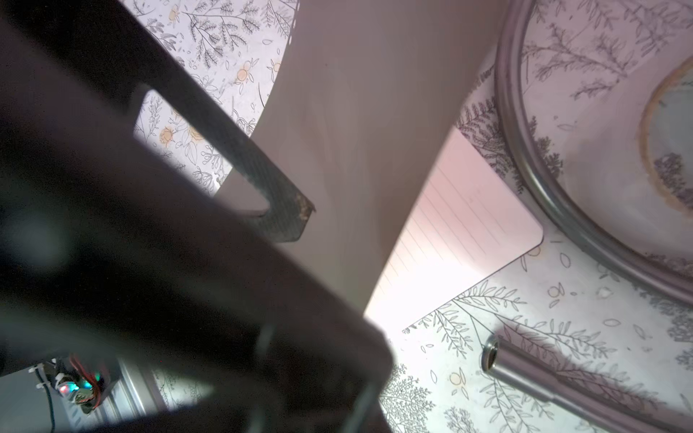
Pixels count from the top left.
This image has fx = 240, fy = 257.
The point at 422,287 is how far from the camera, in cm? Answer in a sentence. The camera is separated from the point at 422,287 by 17.7 cm.
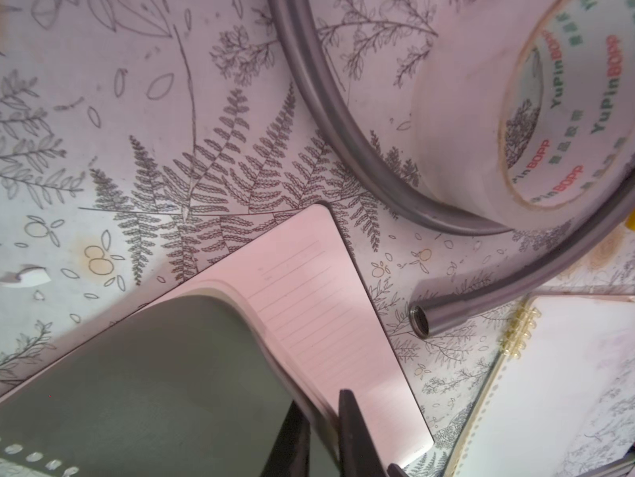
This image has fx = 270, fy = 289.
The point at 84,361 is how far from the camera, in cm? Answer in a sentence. The camera is separated from the point at 84,361 by 12.3 cm.
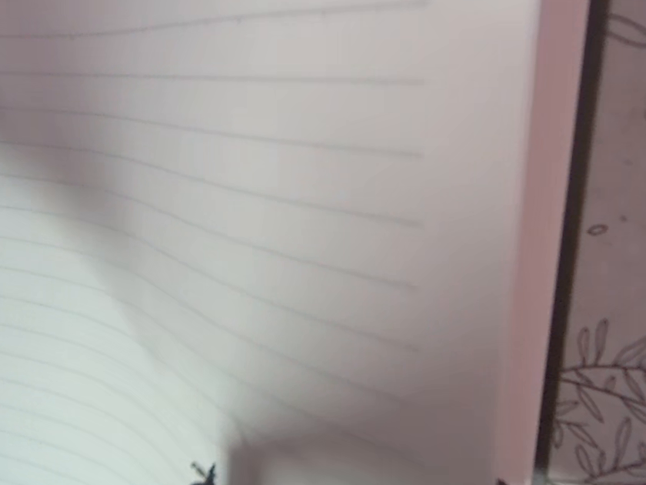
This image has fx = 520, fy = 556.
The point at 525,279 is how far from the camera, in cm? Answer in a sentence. The camera is separated from the point at 525,279 by 9.6 cm.
